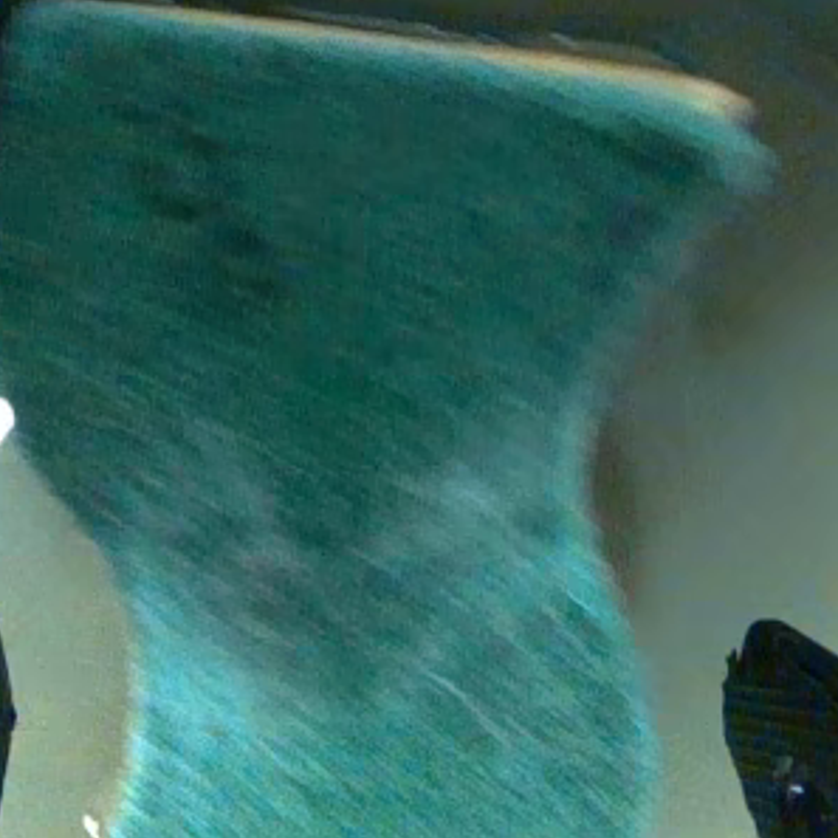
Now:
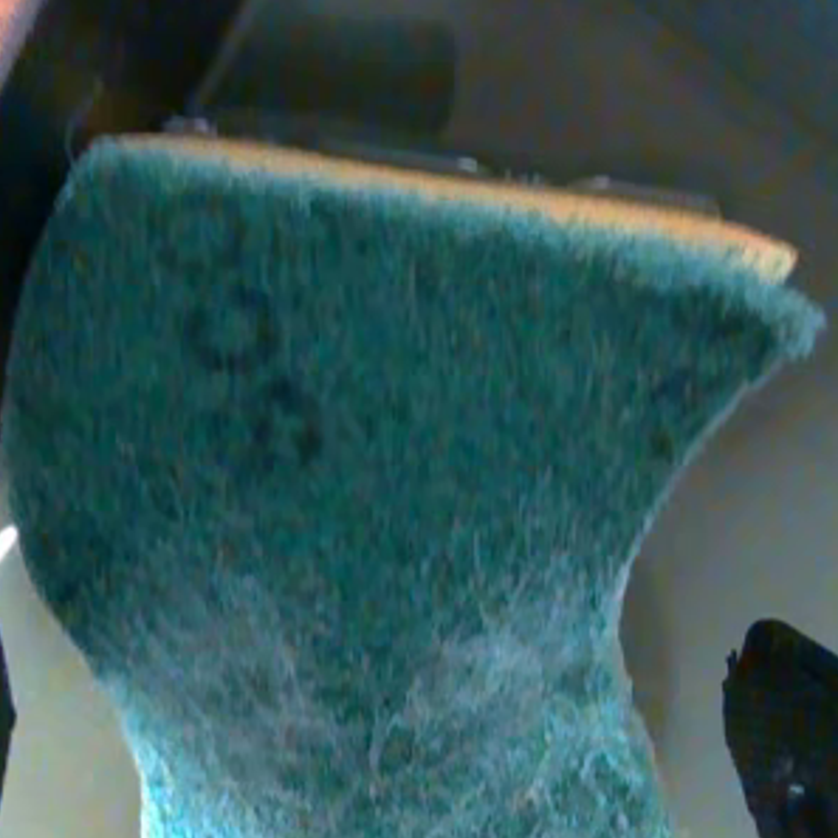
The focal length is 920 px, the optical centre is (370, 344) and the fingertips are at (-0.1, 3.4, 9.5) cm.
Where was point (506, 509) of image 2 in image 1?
[461, 347]
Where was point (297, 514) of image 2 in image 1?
[260, 358]
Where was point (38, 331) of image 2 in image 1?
out of view
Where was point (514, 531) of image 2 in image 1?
[471, 370]
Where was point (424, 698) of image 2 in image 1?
[391, 535]
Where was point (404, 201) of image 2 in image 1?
[355, 49]
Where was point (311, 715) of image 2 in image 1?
[282, 553]
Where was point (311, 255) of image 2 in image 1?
[263, 102]
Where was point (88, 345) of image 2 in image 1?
[47, 198]
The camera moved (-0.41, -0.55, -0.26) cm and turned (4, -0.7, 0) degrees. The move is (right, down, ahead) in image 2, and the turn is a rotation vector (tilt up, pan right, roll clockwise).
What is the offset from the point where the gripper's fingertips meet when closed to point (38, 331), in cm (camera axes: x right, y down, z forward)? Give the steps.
Match in image 1: out of view, so can't triangulate
Estimated depth ~ 8.1 cm
Right of the camera = (x - centre x) * depth / focal length = (38 - 370) * 8.1 / 920 = -2.9 cm
Down from the camera = (y - centre y) * depth / focal length = (331 - 344) * 8.1 / 920 = -0.1 cm
From the fingertips = (right, down, depth) - fingertips = (-2.9, -0.1, 8.1) - (-0.1, 3.4, 9.5) = (-2.8, -3.5, -1.4) cm
Between the fingers? no
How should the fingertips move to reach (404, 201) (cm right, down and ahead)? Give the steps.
Match in image 1: (355, 49)
Lens distortion: small
With the camera's turn undone = (355, 49) rotated by (-4, 0.7, 0) degrees = (366, 118)
Shift in y = 118 - 201 = -83 px
Pixels from centre = 118 - 344 = -226 px
Depth = (focal length * move down - pixels from centre * move ahead) / shift = (920 * (-0.55) - (-226) * (-0.26)) / (-83) = (-506 - 58.76) / (-83) = -564.76 / (-83) = 6.8 cm
Right of the camera = (x - centre x) * depth / focal length = (404 - 370) * 6.8 / 920 = 0.3 cm
Down from the camera = (y - centre y) * depth / focal length = (201 - 344) * 6.8 / 920 = -1.1 cm
From the fingertips = (right, down, depth) - fingertips = (0.3, -1.1, 6.8) - (-0.1, 3.4, 9.5) = (0.4, -4.5, -2.7) cm
Between the fingers? no
